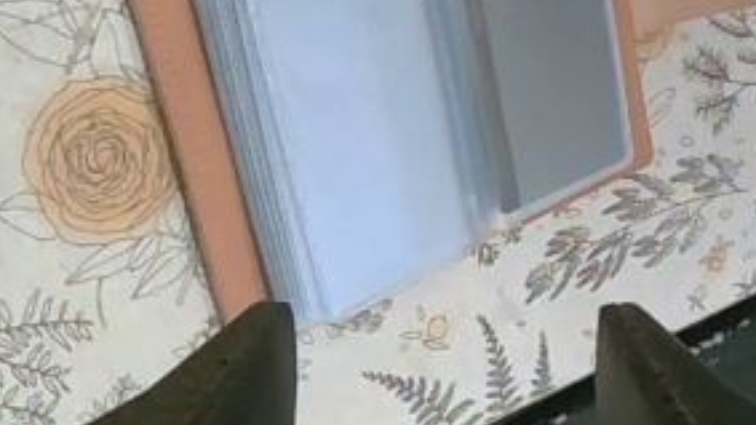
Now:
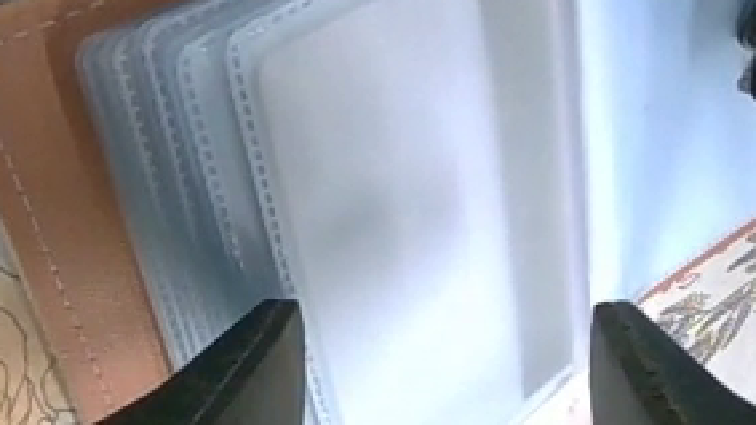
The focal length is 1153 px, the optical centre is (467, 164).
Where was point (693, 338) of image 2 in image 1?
[586, 262]
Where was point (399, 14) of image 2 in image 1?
out of view
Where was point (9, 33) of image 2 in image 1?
out of view
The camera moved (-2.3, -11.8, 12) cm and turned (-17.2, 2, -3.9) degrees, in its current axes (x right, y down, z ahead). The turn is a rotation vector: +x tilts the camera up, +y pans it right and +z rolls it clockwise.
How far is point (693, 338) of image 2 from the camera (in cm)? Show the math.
In image 1: (586, 262)
Lens distortion: small
Without the rotation = (586, 262) rotated by (17.2, -2, 3.9) degrees = (552, -81)
Shift in y = -81 - 338 = -419 px
Pixels from centre = -81 - 164 = -245 px
Depth = (focal length · move down - pixels from centre · move ahead) / shift = (1153 · (-11.8) - (-245) · 12) / (-419) = (-13605.4 - (-2940)) / (-419) = -10665.4 / (-419) = 25.5 cm
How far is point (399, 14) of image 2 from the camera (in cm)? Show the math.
In image 1: out of view, so can't triangulate
Estimated depth ≈ 14.8 cm
